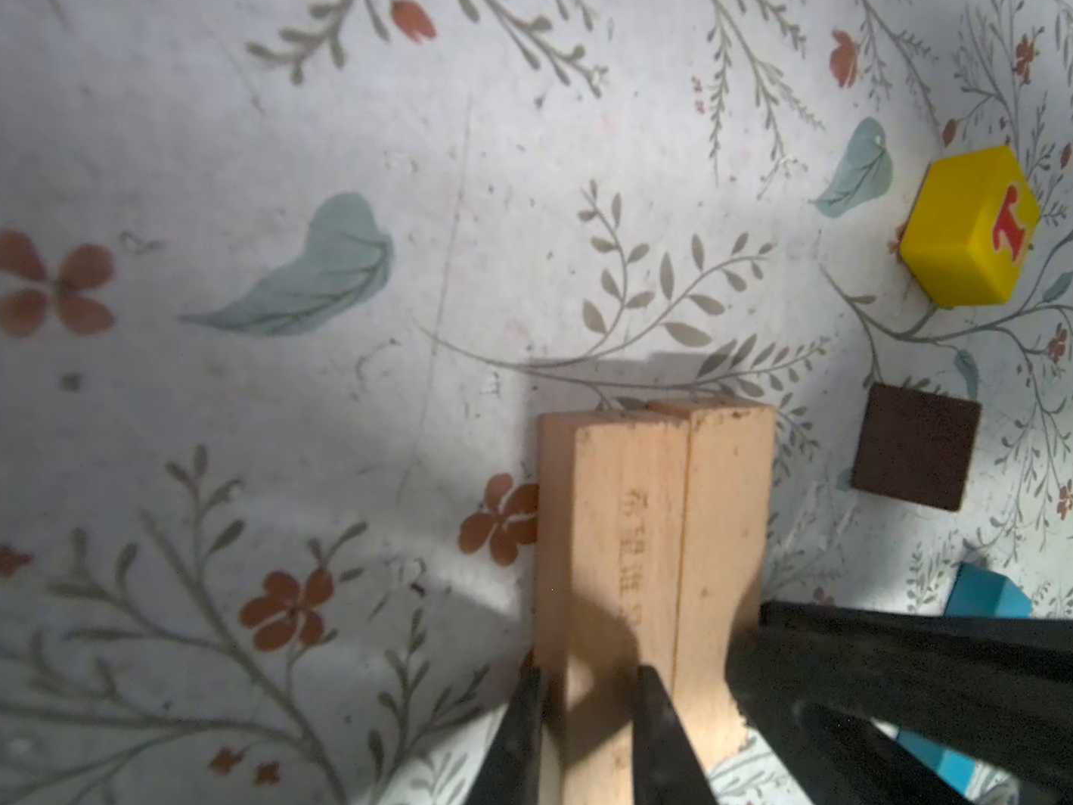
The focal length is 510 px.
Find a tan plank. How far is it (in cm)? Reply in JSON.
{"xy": [611, 458], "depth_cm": 8.8}
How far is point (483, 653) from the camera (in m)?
0.096
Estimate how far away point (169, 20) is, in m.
0.063
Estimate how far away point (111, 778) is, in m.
0.070
